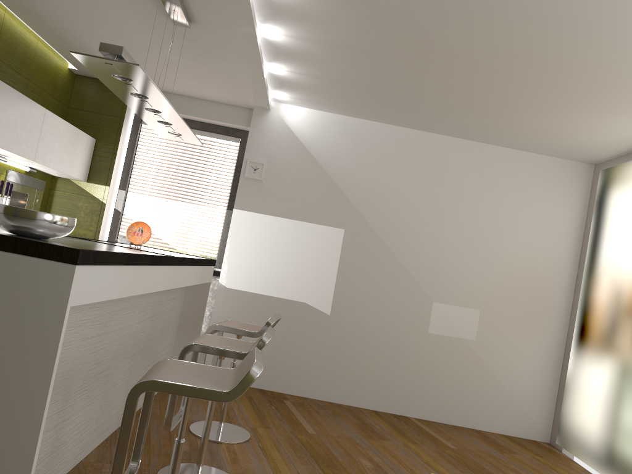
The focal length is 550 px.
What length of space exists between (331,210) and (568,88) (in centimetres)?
236

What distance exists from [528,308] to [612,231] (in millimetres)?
1051

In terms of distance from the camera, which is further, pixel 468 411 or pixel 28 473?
pixel 468 411

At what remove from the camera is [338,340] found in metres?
5.26

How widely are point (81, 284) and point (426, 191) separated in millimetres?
4006

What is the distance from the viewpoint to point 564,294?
535 centimetres

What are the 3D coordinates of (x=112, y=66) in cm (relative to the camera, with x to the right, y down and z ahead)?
(-98, -81, 262)

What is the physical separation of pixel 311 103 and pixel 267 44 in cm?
125

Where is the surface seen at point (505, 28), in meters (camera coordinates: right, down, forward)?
(1.07, -1.18, 3.09)

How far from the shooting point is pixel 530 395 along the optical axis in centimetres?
529

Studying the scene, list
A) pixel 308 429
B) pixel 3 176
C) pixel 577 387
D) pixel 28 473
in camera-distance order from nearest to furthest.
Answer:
pixel 28 473
pixel 308 429
pixel 3 176
pixel 577 387

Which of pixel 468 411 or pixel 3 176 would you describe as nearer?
pixel 3 176

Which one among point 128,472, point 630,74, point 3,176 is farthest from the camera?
point 3,176

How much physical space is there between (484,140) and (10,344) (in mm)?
4580

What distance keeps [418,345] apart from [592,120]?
2.50 m

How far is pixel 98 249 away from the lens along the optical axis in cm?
221

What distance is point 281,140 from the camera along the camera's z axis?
5348 mm

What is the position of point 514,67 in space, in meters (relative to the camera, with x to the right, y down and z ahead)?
(1.29, -1.11, 3.57)

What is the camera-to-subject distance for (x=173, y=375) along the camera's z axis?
1990mm

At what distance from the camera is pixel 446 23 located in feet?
10.4

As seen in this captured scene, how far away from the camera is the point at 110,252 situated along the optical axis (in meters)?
2.10

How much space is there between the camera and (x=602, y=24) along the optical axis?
286 cm

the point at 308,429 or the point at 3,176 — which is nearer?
the point at 308,429
